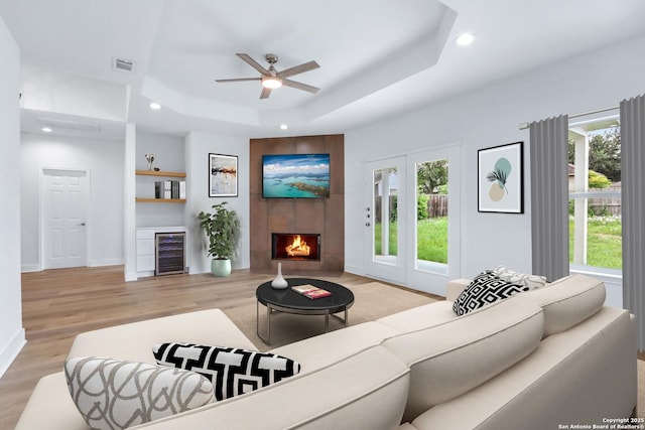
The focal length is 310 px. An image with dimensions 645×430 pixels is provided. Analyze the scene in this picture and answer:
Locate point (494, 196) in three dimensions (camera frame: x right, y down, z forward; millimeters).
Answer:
(1909, -202, 3484)

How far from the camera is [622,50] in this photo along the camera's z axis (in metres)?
2.59

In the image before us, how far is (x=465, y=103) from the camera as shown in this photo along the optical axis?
12.3 ft

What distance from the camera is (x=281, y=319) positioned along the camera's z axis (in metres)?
3.13

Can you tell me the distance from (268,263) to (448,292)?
4133 mm

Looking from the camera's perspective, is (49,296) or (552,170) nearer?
(552,170)

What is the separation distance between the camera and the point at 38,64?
2.96 meters

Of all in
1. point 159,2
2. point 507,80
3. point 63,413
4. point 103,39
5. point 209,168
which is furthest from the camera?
point 209,168

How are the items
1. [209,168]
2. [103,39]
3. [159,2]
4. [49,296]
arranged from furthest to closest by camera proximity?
1. [209,168]
2. [49,296]
3. [103,39]
4. [159,2]

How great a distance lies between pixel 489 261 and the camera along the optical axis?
141 inches

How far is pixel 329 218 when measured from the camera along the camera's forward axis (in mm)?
5789

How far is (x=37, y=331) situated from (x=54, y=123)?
3729 mm

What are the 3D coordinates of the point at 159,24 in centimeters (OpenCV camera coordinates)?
(-146, -171, 282)

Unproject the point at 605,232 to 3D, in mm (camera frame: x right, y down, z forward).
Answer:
(2581, 156, 2863)

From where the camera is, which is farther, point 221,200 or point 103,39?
point 221,200

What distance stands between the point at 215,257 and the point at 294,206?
1749 mm

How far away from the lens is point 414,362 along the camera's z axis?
0.83 meters

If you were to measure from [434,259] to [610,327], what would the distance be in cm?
290

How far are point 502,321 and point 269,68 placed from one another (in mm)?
3220

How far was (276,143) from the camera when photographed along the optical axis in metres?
5.99

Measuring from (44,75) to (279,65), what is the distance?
11.9ft

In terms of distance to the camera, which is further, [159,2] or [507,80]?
[507,80]

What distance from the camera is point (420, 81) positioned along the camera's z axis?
3.40 metres
